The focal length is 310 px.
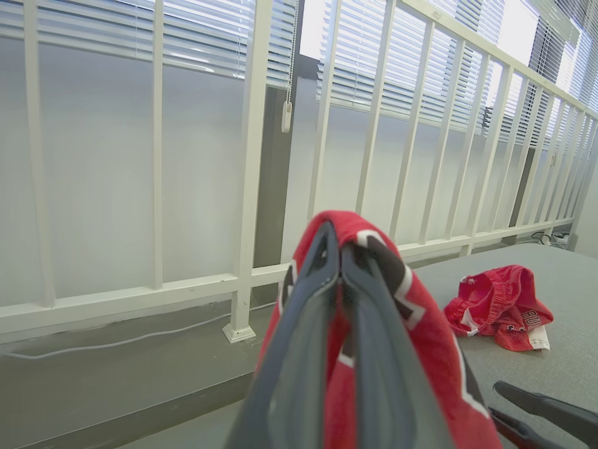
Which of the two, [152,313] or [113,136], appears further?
[152,313]

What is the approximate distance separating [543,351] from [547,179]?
1.968 meters

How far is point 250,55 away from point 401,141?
726 mm

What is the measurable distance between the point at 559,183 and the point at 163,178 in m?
2.459

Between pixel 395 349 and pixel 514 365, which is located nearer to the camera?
pixel 395 349

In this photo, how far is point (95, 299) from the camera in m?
0.658

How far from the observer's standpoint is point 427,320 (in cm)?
8.6

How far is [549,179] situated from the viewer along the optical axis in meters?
1.866

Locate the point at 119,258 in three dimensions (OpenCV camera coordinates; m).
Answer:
(-0.492, 0.093, 0.887)

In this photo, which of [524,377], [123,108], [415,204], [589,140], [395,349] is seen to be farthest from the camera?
[589,140]

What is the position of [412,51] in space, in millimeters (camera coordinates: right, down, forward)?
(395, -603, 1003)

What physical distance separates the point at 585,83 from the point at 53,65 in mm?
2883

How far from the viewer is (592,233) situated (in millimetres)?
2023

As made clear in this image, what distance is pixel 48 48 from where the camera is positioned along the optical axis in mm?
664

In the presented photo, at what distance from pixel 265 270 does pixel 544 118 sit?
5.958 ft

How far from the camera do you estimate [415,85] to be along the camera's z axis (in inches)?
41.76

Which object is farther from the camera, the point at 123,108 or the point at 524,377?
the point at 123,108

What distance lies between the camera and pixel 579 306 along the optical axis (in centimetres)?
58.5

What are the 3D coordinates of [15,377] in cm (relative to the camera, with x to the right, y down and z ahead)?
(-59.6, 32.3, 67.2)

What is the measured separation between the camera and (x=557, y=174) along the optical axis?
1.886m

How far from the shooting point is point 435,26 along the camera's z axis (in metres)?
0.969

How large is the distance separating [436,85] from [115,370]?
134.0cm

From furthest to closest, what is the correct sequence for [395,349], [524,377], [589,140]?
1. [589,140]
2. [524,377]
3. [395,349]
